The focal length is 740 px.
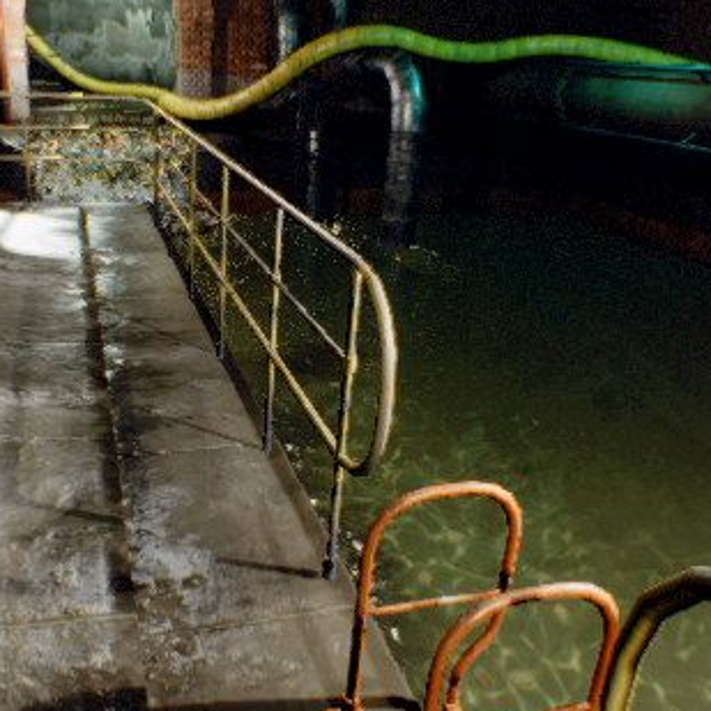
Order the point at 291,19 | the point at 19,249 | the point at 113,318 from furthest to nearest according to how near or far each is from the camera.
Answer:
the point at 291,19
the point at 19,249
the point at 113,318

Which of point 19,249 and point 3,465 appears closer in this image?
point 3,465

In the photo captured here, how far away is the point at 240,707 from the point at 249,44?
15.5 m

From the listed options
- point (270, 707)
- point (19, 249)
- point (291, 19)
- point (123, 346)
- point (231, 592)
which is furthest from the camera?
point (291, 19)

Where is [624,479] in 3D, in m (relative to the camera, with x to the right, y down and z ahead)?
(4.69, 2.17, 13.94)

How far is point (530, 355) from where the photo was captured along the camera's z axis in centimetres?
1806

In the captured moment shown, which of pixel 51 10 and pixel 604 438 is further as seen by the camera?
pixel 51 10

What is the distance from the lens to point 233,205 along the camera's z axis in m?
14.5

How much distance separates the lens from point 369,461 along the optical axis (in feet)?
8.07

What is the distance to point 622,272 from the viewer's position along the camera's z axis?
15596mm

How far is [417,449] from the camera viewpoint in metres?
14.8

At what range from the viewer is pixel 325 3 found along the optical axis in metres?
14.9

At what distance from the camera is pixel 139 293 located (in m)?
5.95

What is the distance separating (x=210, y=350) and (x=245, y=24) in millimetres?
12677

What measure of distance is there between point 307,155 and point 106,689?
40.3 feet

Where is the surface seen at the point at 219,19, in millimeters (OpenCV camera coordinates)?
(-2959, -7188, 15128)

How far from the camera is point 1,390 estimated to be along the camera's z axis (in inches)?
149

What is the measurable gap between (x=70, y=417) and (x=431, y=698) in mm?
2570

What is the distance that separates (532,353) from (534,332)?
2.18 feet

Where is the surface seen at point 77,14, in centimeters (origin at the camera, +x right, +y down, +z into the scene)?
(-899, -1095, 2221)

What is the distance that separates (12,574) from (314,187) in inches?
475

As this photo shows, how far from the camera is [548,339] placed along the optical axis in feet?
59.1
